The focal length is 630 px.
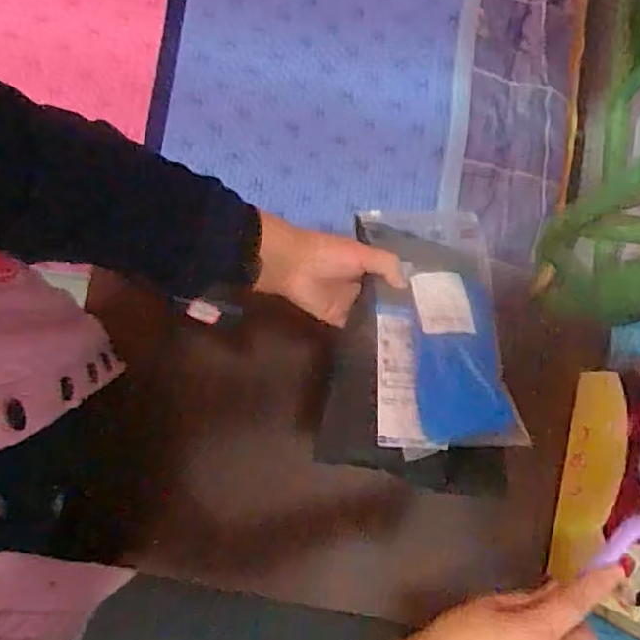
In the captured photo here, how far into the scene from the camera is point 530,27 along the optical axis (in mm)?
1026

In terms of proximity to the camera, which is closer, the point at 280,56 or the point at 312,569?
the point at 312,569

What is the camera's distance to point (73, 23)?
98.6cm

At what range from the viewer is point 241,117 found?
979mm

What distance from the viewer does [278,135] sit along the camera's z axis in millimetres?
980

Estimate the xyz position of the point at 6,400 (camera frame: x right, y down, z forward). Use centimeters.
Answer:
(-17.2, 4.4, 34.1)

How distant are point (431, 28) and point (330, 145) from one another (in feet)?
0.84

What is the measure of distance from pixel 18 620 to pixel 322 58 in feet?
2.95

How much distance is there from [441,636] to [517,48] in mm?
908

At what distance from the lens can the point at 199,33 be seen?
99.6 centimetres

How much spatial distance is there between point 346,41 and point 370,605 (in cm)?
83.1

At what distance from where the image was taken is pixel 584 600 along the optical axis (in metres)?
0.44

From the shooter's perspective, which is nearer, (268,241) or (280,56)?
(268,241)

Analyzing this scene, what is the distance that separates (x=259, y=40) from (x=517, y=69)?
417mm

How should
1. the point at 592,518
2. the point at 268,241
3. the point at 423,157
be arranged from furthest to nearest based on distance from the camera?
the point at 423,157, the point at 592,518, the point at 268,241

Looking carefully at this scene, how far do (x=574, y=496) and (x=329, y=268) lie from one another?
42.1cm

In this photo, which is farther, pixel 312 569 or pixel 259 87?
pixel 259 87

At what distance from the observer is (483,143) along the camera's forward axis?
0.96 m

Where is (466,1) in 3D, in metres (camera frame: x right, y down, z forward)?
(0.236, -0.512, 1.016)

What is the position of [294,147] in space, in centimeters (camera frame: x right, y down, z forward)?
(-4.0, -26.7, 97.7)

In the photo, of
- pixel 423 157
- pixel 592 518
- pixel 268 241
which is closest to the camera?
pixel 268 241

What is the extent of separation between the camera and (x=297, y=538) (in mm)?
819

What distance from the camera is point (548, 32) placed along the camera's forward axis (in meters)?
1.03
